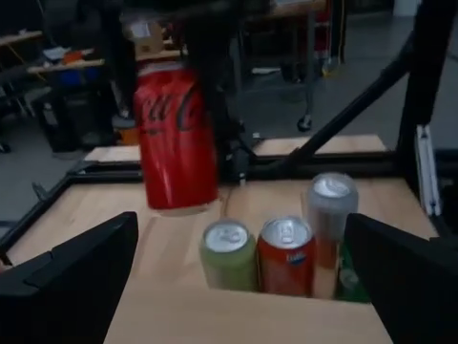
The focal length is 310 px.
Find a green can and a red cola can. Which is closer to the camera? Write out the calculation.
Green can: at (351, 291), depth: about 31.9 cm
Red cola can: at (175, 129), depth: about 25.3 cm
Depths: 25.3 < 31.9
Answer: red cola can
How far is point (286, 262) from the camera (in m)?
0.320
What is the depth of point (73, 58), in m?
2.709
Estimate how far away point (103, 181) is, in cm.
71.0
